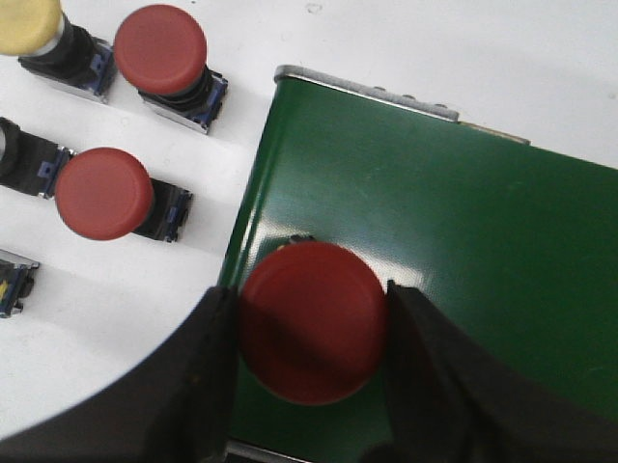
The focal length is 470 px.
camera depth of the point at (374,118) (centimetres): 20.4
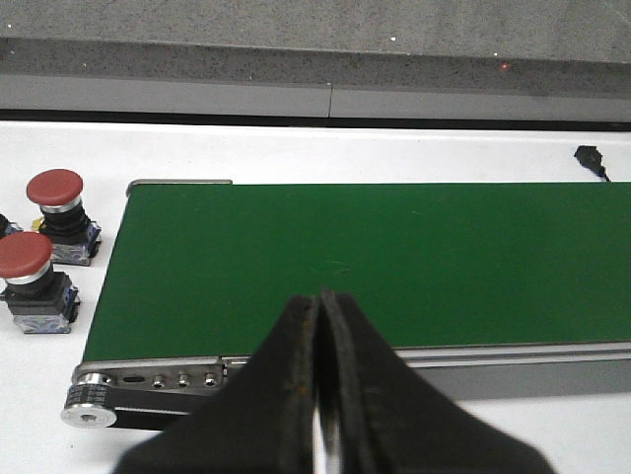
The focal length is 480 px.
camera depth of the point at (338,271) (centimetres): 33.2
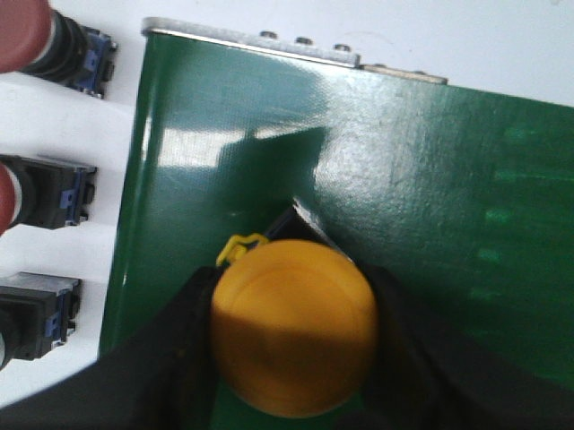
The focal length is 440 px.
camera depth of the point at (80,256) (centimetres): 23.5
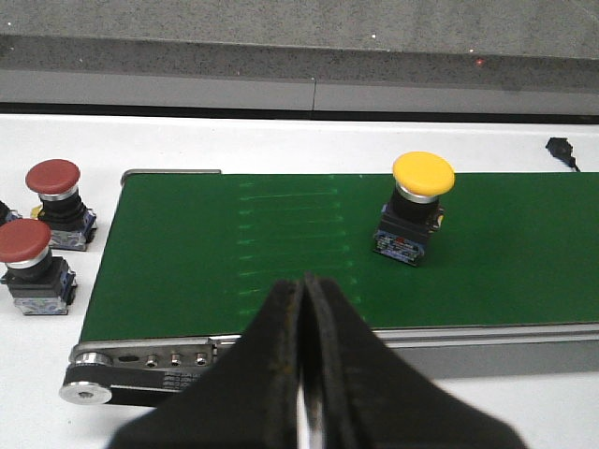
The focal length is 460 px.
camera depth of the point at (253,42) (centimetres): 50.0
